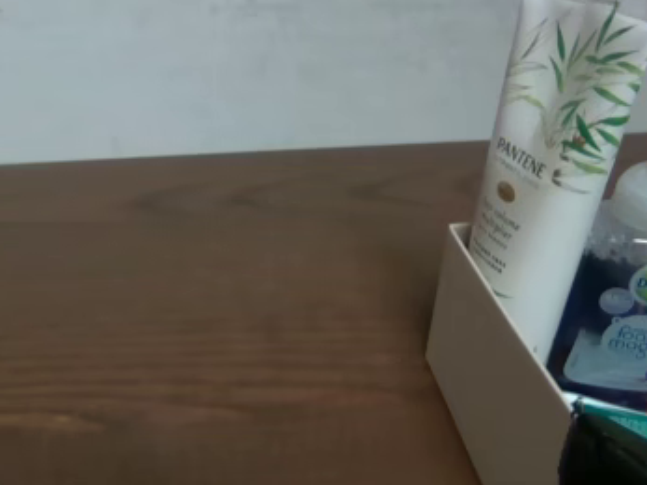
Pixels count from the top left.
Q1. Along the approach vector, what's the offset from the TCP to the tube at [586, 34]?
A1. 16.2 cm

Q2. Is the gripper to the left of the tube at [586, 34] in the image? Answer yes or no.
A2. yes

